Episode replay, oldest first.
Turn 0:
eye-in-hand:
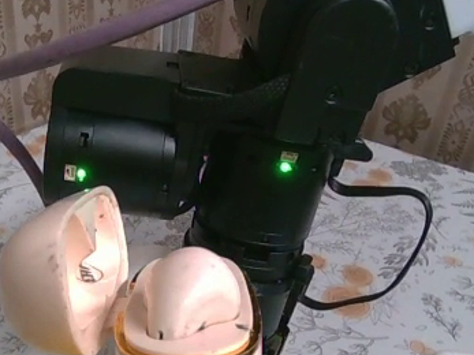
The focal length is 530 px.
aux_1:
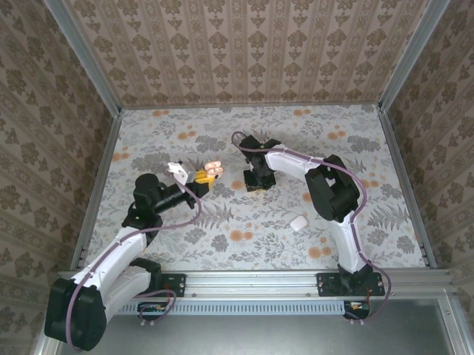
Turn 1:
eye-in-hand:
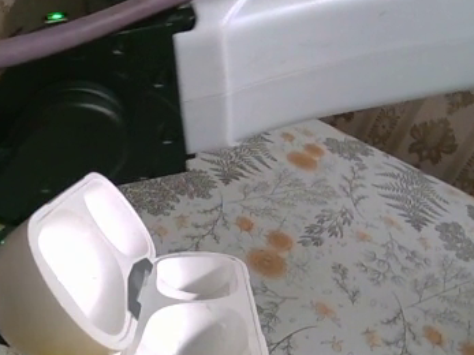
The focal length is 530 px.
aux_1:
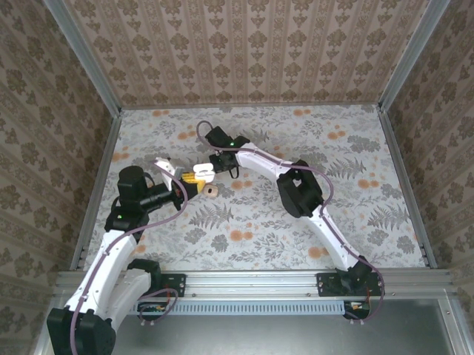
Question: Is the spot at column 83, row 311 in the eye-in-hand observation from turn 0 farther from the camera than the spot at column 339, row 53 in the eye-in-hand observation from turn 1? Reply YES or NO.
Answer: NO

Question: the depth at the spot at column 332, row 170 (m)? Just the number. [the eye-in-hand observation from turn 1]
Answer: 0.690

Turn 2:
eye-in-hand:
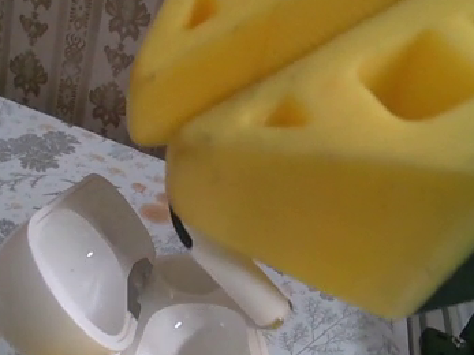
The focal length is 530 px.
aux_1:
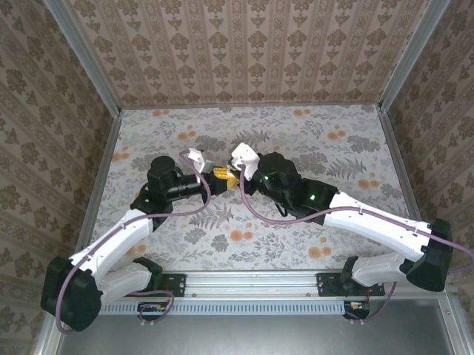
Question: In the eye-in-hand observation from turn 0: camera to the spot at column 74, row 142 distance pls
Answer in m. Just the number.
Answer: 0.210

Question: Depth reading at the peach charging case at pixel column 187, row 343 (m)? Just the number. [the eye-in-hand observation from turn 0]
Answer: 0.071

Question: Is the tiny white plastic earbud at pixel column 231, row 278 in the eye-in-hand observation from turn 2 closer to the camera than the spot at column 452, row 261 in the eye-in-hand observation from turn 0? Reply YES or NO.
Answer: YES

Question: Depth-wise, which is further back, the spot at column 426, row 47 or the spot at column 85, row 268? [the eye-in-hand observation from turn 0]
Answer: spot at column 426, row 47

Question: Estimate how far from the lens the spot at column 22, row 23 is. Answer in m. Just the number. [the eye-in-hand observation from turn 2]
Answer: 0.785

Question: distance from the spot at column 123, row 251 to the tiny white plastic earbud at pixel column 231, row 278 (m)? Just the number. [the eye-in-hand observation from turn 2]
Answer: 0.022

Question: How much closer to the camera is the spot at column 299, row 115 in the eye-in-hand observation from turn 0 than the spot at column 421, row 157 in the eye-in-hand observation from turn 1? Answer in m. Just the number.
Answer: 0.622

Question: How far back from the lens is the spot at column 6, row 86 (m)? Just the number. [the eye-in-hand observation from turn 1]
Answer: 0.169

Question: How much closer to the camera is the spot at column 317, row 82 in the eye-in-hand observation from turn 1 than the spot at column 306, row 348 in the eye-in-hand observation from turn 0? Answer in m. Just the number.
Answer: 0.199

